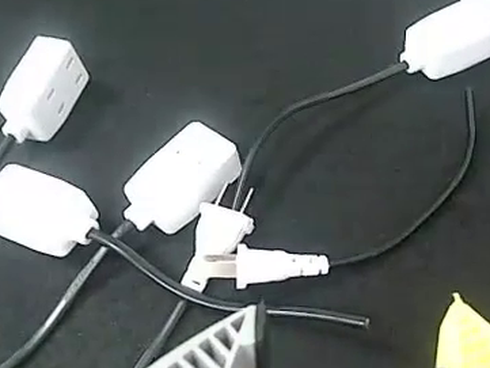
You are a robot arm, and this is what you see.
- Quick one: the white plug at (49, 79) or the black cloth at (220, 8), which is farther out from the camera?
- Of the pair the black cloth at (220, 8) and the white plug at (49, 79), the one farther out is the black cloth.
